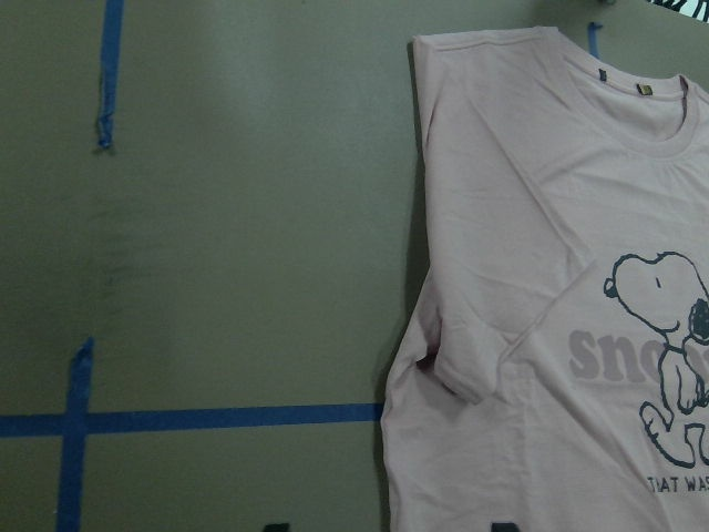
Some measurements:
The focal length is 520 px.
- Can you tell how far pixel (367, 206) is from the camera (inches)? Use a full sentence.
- Pixel (367, 206) appears at a camera distance of 13.4 inches.
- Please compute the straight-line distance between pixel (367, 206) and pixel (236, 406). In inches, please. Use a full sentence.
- The vector from pixel (367, 206) to pixel (236, 406) has a length of 5.9 inches.
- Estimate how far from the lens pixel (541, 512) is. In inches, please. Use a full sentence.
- Looking through the camera, pixel (541, 512) is about 12.6 inches away.
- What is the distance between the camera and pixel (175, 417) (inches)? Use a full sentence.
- Pixel (175, 417) sits 10.4 inches from the camera.
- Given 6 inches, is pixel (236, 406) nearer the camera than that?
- no
